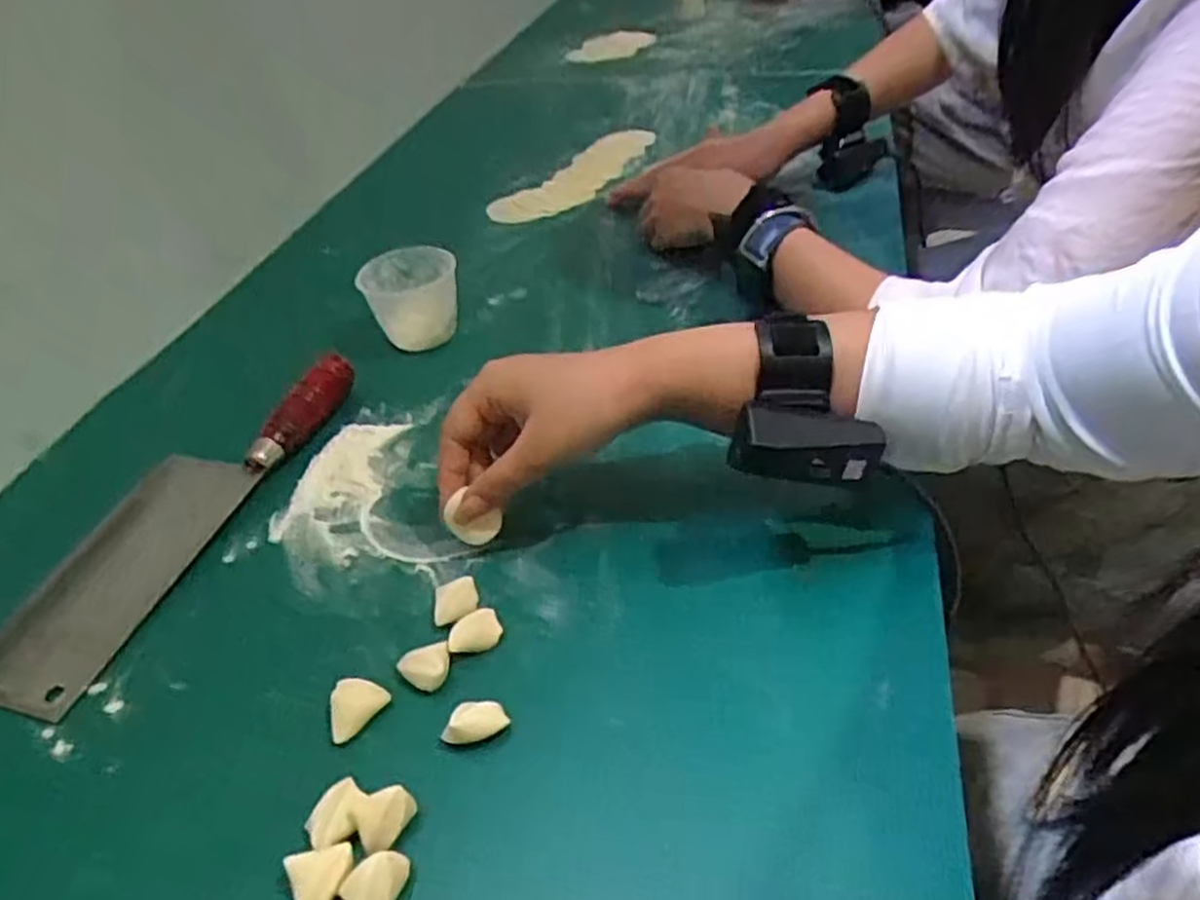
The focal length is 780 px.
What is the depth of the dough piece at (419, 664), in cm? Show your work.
Edges: (396, 666), (449, 666)
Real size ≈ 2.6 cm
Size in pixels = 449 − 396 = 53 px
Distance from the camera = focal length × real size ÷ size in pixels = 780 × 2.6 ÷ 53 = 38.3 cm
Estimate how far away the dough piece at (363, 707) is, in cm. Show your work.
Edges: (344, 677), (344, 744)
Real size ≈ 3.2 cm
Size in pixels = 744 − 677 = 67 px
Distance from the camera = focal length × real size ÷ size in pixels = 780 × 3.2 ÷ 67 = 37.3 cm
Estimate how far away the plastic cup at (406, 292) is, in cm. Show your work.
Edges: (410, 246), (410, 352)
Real size ≈ 8.3 cm
Size in pixels = 352 − 246 = 106 px
Distance from the camera = focal length × real size ÷ size in pixels = 780 × 8.3 ÷ 106 = 61.1 cm
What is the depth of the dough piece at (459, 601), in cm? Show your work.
Edges: (471, 576), (436, 626)
Real size ≈ 3.2 cm
Size in pixels = √((471 − 436)² + (626 − 576)²) = 61 px
Distance from the camera = focal length × real size ÷ size in pixels = 780 × 3.2 ÷ 61 = 40.9 cm
